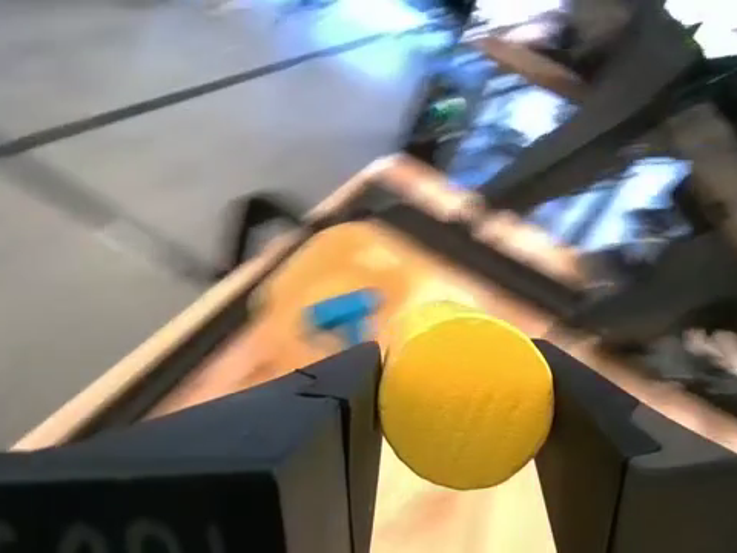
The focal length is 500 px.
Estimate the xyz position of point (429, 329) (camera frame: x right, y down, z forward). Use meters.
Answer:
(0.010, 0.009, 0.083)

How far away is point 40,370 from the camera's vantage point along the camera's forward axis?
121.4cm

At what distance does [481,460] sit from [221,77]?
2.952 meters

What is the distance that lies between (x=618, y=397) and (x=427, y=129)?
258.1 cm

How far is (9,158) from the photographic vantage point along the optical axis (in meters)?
1.740

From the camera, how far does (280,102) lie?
271.3 centimetres

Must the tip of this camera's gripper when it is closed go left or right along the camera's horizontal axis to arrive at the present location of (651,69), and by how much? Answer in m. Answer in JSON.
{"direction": "right", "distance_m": 0.064}

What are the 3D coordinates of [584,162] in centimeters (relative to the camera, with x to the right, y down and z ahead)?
(6.4, -3.4, 14.3)

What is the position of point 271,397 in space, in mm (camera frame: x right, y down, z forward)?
(-13, 17, 70)

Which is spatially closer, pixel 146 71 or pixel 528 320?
pixel 528 320

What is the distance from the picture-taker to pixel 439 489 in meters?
0.376

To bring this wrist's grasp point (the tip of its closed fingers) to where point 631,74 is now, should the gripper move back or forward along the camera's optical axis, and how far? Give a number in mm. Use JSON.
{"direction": "forward", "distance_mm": 33}

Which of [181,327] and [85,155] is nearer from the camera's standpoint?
[181,327]

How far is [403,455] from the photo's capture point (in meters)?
0.083

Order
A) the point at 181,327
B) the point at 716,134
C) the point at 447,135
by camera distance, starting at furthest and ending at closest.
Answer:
the point at 447,135, the point at 181,327, the point at 716,134

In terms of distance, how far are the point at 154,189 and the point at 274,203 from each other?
1516mm

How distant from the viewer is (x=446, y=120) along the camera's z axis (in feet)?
8.075

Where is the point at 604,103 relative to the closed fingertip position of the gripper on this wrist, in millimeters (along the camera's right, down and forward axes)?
(52, -72, 35)

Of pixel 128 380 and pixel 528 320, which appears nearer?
pixel 128 380

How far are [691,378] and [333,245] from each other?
450mm

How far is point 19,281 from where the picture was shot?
4.543 feet

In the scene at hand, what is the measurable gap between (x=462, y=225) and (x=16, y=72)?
2290 millimetres

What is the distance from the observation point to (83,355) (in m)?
1.275

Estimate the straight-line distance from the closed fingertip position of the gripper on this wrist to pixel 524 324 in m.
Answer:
0.482

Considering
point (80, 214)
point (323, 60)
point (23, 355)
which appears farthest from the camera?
point (323, 60)

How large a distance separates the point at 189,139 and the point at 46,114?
0.509m

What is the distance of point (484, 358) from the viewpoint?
8.2cm
